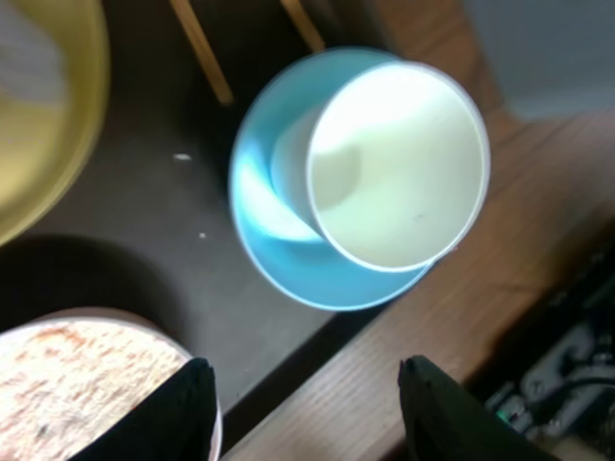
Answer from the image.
The depth at point (541,176) is 11.8 inches.
Between point (609,393) and point (572,74), the one that comes first in depth is point (572,74).
For point (254,356) versus point (42,346), the deeper object is point (254,356).
The distance from the camera to point (249,242) is 7.1 inches.
Measured from the camera, point (156,286) is 8.4 inches away.
The distance of point (541,176) from point (42,346) is about 12.8 inches.
